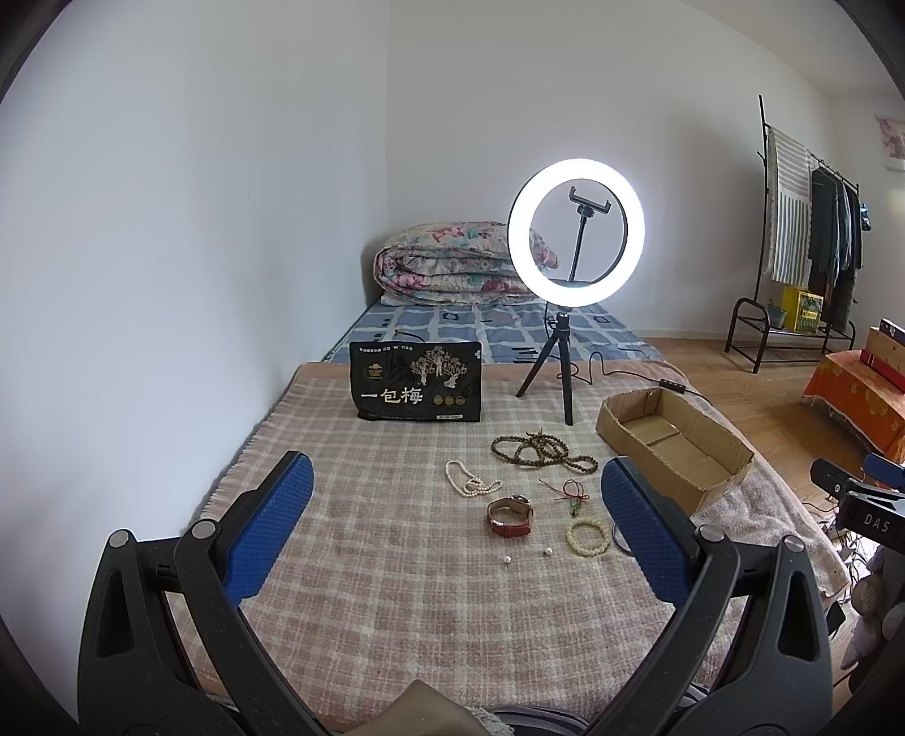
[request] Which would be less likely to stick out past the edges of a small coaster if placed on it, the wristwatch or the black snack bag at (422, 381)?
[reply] the wristwatch
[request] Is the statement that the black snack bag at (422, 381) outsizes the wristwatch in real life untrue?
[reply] no
